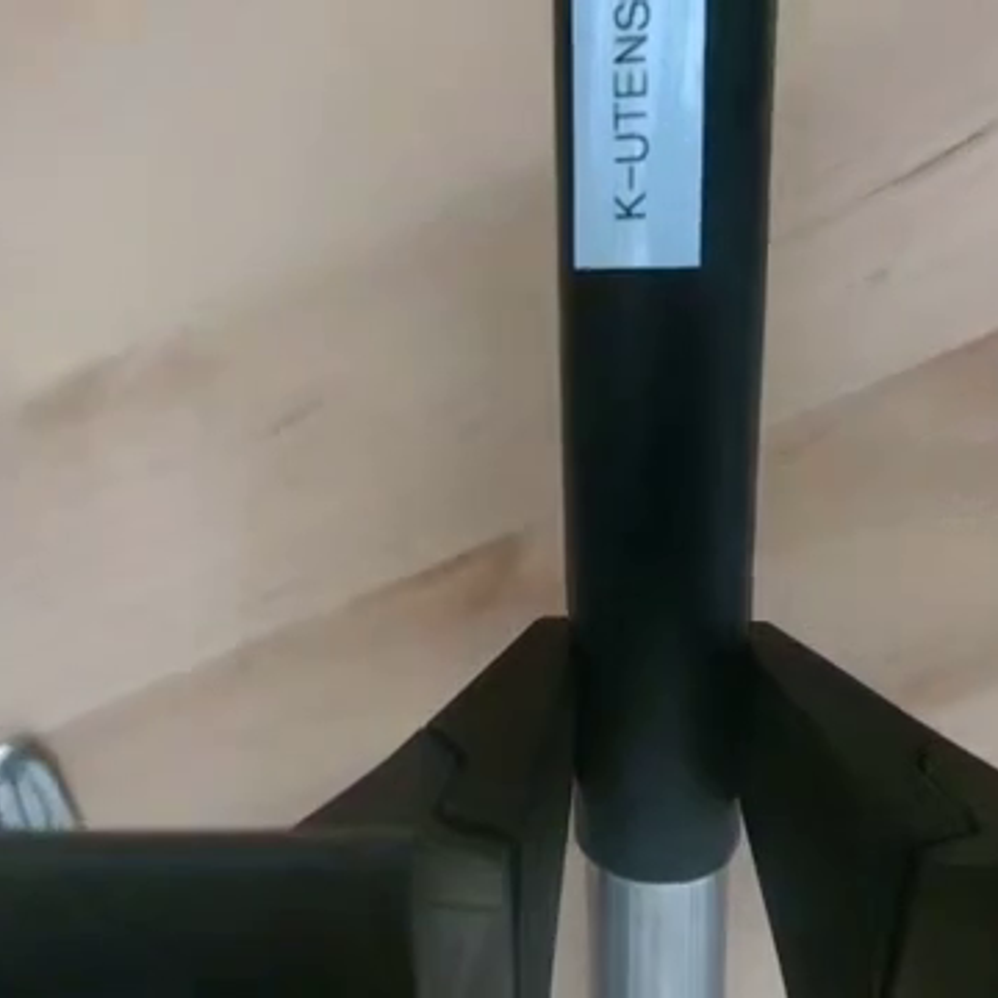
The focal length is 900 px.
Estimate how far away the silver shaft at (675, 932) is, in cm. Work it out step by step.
True size ≈ 1.6 cm
Edges: (591, 932), (724, 932)
Size in the image = 724 - 591 = 133 px
Distance from the camera = focal length × true size / size in the image = 900 × 1.6 / 133 = 10.8 cm
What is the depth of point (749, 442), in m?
0.090
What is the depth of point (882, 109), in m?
0.123
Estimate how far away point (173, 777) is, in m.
0.139
